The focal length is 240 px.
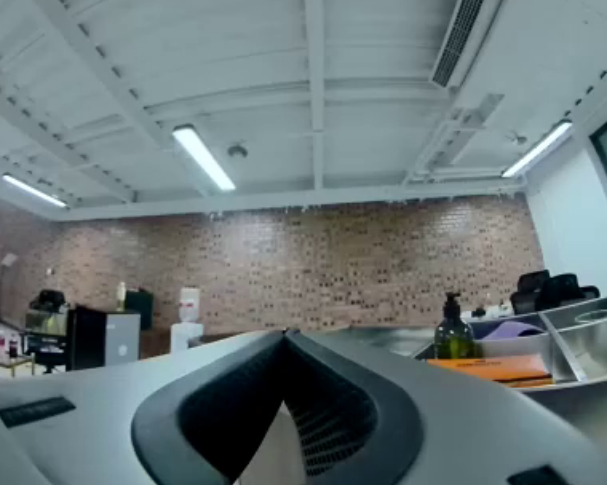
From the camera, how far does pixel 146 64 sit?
189.6 centimetres

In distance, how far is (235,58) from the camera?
80.94 inches

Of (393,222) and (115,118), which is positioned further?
(393,222)

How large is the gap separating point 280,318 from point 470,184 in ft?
14.851

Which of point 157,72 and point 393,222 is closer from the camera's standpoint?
point 157,72

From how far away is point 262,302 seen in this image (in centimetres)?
431.0

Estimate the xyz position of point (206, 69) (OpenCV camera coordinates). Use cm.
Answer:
(-103.6, -190.8, 214.1)

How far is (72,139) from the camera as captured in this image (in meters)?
2.753

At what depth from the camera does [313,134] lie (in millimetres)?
3049

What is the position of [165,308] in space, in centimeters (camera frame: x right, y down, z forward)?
(-274.4, 139.9, 440.5)

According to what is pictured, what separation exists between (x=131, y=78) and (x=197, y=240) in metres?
3.267

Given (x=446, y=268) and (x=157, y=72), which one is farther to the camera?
(x=446, y=268)

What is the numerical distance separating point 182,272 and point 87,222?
3.403 meters

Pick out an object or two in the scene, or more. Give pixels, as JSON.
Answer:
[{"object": "orange box", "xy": [495, 362]}, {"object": "bottle", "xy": [452, 334]}]

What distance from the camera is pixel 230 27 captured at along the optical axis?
1.703 m

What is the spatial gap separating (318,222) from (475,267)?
311.7cm

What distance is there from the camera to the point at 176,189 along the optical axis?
4.915 meters

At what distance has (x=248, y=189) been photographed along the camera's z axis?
489.9cm
